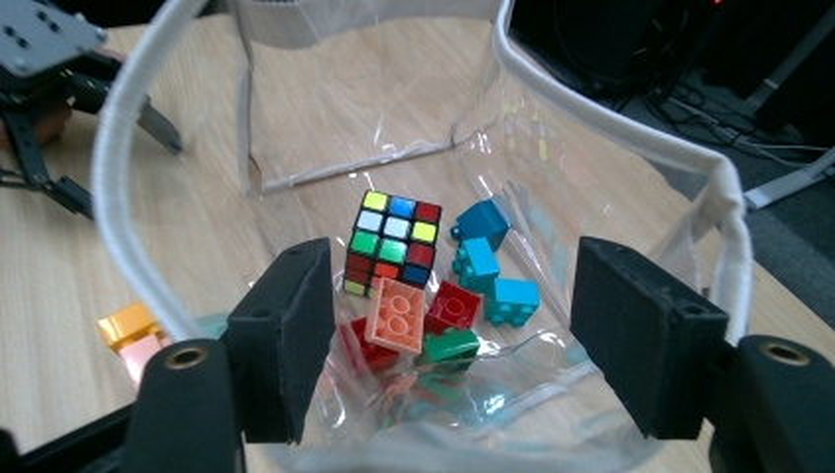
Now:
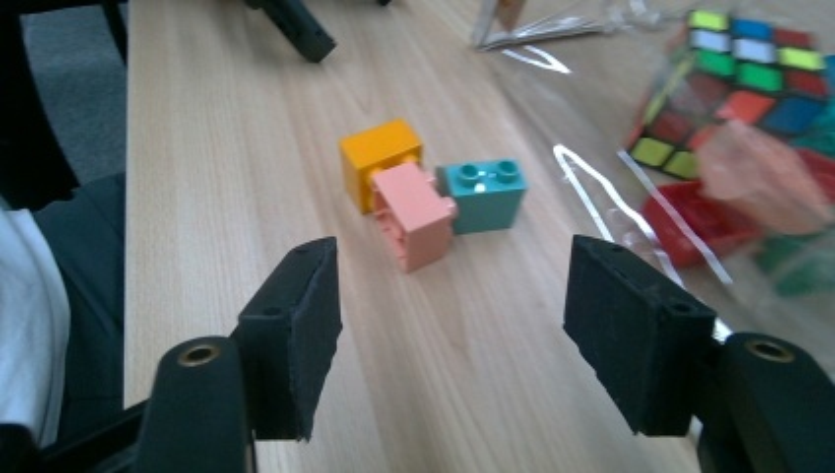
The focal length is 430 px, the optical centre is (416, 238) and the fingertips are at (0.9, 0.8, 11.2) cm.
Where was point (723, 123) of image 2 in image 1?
[381, 277]
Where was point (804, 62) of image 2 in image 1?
[426, 234]
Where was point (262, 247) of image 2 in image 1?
[40, 407]
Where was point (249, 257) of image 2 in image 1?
[27, 417]
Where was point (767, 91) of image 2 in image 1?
[393, 262]
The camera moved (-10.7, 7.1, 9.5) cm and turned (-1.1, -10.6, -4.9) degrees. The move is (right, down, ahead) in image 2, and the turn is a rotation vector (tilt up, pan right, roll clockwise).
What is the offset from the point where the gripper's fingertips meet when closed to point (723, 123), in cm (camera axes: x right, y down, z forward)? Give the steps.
Match in image 1: (381, 277)
Lens distortion: small
With the camera's turn undone = (381, 277) rotated by (1.1, 10.6, 4.9) degrees = (458, 269)
Shift in x = 458 - 723 = -265 px
Pixels from centre = 458 - 416 = 42 px
Depth = (focal length × move right - pixels from centre × move ahead) / shift = (430 × (-10.7) - 42 × 9.5) / (-265) = (-4601 - 399) / (-265) = -5000 / (-265) = 18.9 cm
Right of the camera ≈ 13.7 cm
Down from the camera ≈ -5.1 cm
From the fingertips = (right, down, depth) - fingertips = (13.7, -5.1, 18.9) - (0.9, 0.8, 11.2) = (12.8, -5.9, 7.7) cm
Between the fingers? no
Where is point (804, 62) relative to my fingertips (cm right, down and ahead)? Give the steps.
Match in image 1: (426, 234)
Lens distortion: small
With the camera's turn undone = (426, 234) rotated by (1.1, 10.6, 4.9) degrees = (507, 230)
Shift in x = 507 - 804 = -297 px
Pixels from centre = 507 - 416 = 91 px
Depth = (focal length × move right - pixels from centre × move ahead) / shift = (430 × (-10.7) - 91 × 9.5) / (-297) = (-4601 - 864.5) / (-297) = -5465.5 / (-297) = 18.4 cm
Right of the camera ≈ 16.8 cm
Down from the camera ≈ -7.6 cm
From the fingertips = (right, down, depth) - fingertips = (16.8, -7.6, 18.4) - (0.9, 0.8, 11.2) = (15.9, -8.4, 7.2) cm
Between the fingers? no
